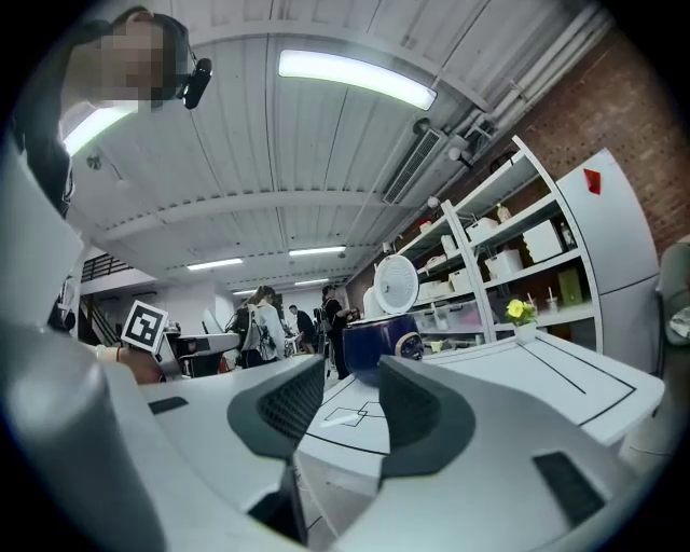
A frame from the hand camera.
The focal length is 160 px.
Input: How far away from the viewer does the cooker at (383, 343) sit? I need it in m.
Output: Roughly 0.46m from the viewpoint.
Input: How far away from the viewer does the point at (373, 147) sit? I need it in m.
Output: Roughly 1.64m from the viewpoint.
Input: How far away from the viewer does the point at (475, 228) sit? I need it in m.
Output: Roughly 1.29m from the viewpoint.
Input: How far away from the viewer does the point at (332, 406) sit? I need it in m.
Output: Roughly 0.39m from the viewpoint.
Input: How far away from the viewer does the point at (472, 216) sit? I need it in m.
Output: Roughly 1.64m from the viewpoint.
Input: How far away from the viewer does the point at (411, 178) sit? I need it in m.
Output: Roughly 1.86m from the viewpoint.
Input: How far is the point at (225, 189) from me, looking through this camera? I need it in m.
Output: The camera is 1.66m from the point at (225, 189).
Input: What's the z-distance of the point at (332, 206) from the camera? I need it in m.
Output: Around 2.61m.
